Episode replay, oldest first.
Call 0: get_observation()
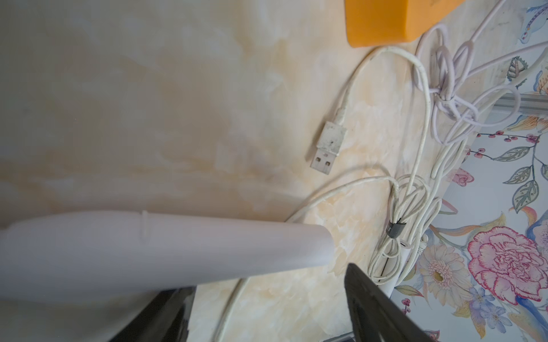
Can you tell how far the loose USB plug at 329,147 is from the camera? 114 mm
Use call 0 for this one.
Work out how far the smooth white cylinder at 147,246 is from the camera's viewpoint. 61 mm
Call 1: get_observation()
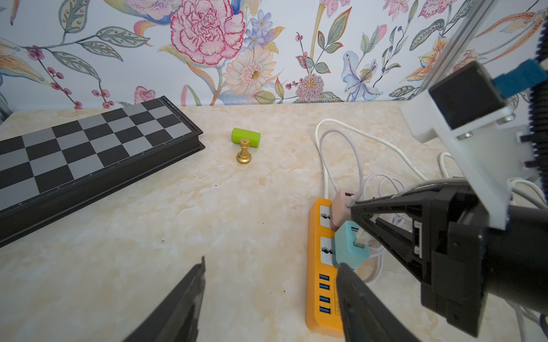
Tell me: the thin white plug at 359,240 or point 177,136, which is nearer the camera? The thin white plug at 359,240
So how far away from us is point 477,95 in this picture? 105 mm
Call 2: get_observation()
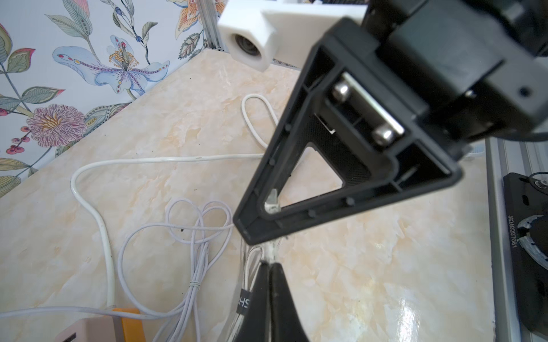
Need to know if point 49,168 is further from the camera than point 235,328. Yes
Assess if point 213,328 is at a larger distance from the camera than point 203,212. No
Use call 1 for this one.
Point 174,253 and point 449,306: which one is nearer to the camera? Point 449,306
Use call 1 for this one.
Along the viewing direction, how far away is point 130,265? 240 mm
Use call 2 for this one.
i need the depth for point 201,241 254 mm
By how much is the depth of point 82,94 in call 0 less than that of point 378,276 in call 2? 179 mm
